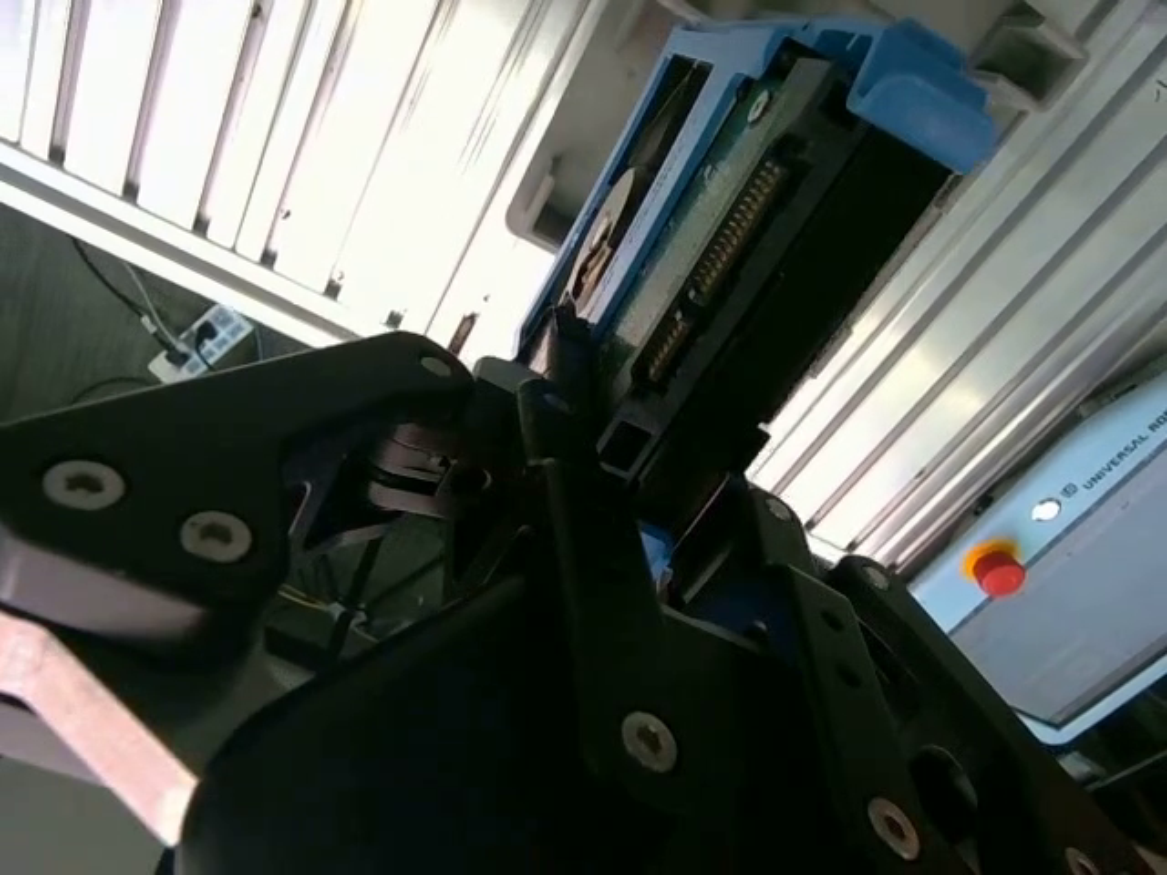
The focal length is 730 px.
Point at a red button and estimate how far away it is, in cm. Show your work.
Location: (998, 573)
Opposite edges: (981, 555), (1017, 592)
Span in the image = √((1017 − 981)² + (592 − 555)²) = 52 px
True span ≈ 3.2 cm
Distance = focal length × true span ÷ span in the image = 730 × 3.2 ÷ 52 = 44.9 cm
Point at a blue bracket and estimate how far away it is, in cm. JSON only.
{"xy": [914, 92], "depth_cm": 9.0}
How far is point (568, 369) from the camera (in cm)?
13.7
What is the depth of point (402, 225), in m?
0.41
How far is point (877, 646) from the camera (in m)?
0.11
